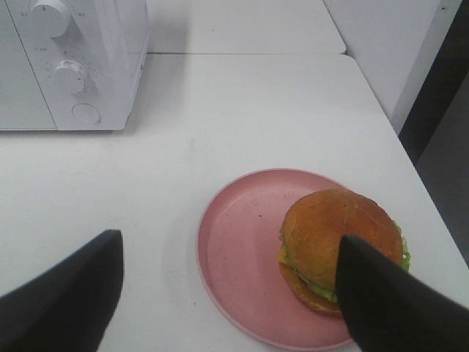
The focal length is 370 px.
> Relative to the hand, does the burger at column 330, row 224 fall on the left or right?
right
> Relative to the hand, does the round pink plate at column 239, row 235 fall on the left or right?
right
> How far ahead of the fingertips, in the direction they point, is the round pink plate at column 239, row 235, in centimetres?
25.2 cm
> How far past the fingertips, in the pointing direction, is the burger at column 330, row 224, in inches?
6.5 in
